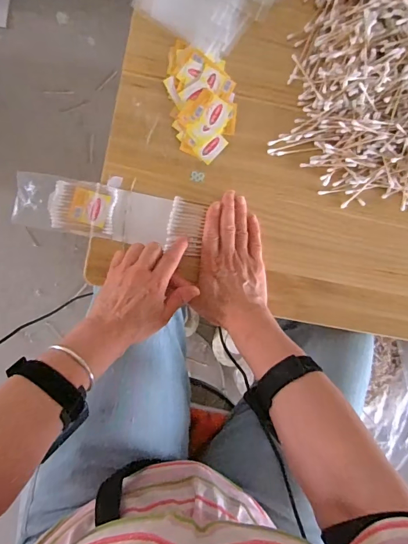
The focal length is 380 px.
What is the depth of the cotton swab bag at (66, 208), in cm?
47.5
